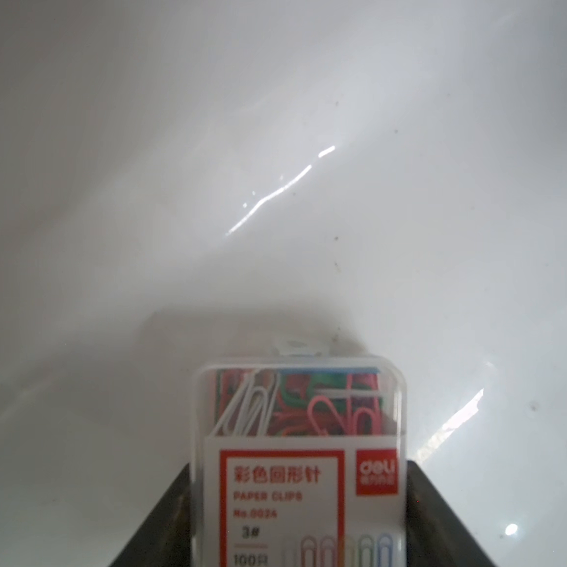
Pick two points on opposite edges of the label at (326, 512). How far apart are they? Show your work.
True size ~ 4.5 cm
Edges: (203, 512), (404, 512)
Size in the image = 404 - 203 = 201 px
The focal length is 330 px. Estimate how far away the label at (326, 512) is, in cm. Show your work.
Distance from the camera = focal length * true size / size in the image = 330 * 4.5 / 201 = 7.4 cm
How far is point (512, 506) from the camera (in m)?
0.107
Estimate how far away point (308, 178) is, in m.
0.093
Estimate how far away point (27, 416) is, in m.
0.095
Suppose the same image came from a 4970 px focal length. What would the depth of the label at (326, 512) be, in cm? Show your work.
Distance from the camera = focal length * true size / size in the image = 4970 * 4.5 / 201 = 111.3 cm
